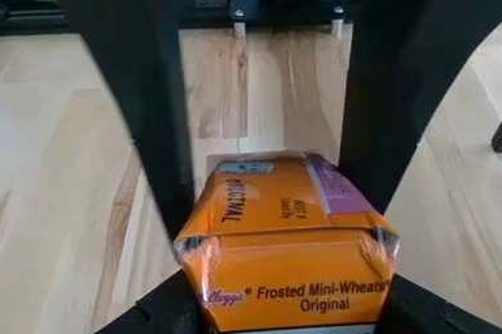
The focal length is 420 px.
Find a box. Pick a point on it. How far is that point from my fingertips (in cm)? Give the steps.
Where the fingertips would meet: pixel (285, 266), depth ≈ 10.9 cm
Box: pixel (287, 285), depth ≈ 7.5 cm
Forward = object depth - fingertip depth = 7.5 - 10.9 = -3.4 cm
Right of the fingertips ≈ -0.3 cm
Down from the fingertips ≈ -0.2 cm
Straight-line distance = √(forward² + right² + down²) = √((-3.4)² + (-0.3)² + (-0.2)²) = 3.4 cm
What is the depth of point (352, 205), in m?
0.09
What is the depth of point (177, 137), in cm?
9.6
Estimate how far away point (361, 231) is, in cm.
7.9
